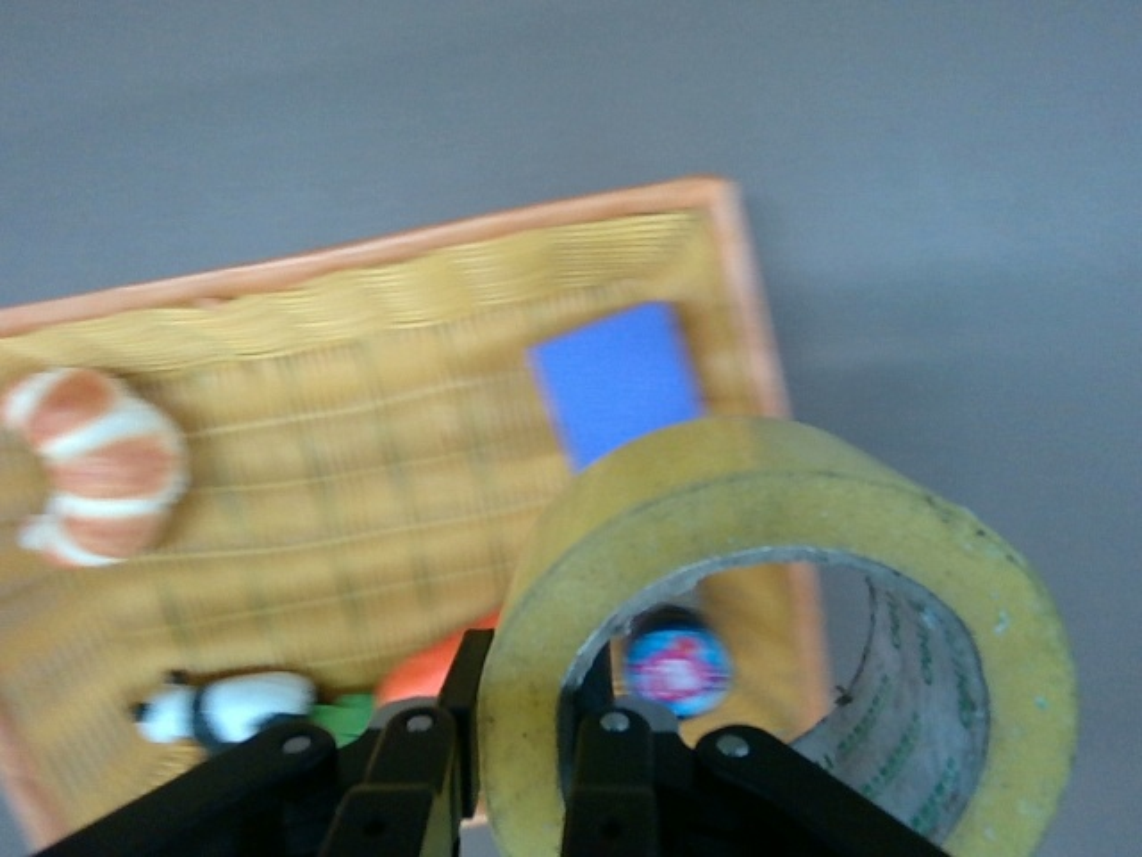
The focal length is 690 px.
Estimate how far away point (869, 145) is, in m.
0.349
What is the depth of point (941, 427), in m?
0.376
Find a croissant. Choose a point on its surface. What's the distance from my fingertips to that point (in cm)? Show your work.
Where the fingertips would meet: pixel (533, 697), depth ~ 16.4 cm
Croissant: pixel (113, 454), depth ~ 31.6 cm
Forward = object depth - fingertip depth = 31.6 - 16.4 = 15.2 cm
Right of the fingertips ~ -20.3 cm
Down from the fingertips ~ -5.4 cm
Total distance = sqrt(forward**2 + right**2 + down**2) = sqrt(15.2**2 + (-20.3)**2 + (-5.4)**2) = 25.9 cm
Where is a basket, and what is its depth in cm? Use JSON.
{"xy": [354, 400], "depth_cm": 36.1}
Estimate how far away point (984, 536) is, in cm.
11.4
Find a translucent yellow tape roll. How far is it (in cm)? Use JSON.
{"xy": [953, 732], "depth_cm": 13.4}
